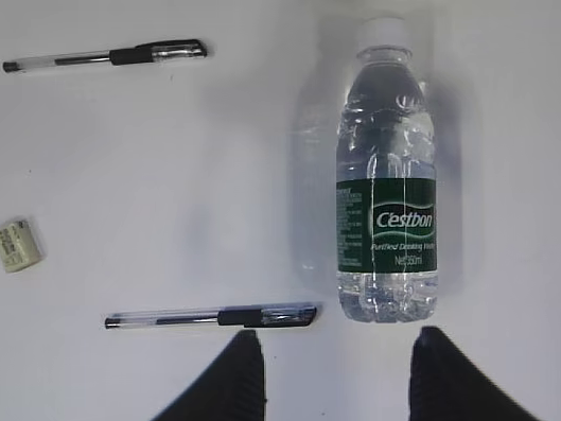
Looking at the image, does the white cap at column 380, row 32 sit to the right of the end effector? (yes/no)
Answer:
Yes
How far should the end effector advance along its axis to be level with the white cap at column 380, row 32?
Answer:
222 millimetres
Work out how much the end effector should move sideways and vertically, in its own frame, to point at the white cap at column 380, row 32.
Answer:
32 millimetres right and 55 millimetres up
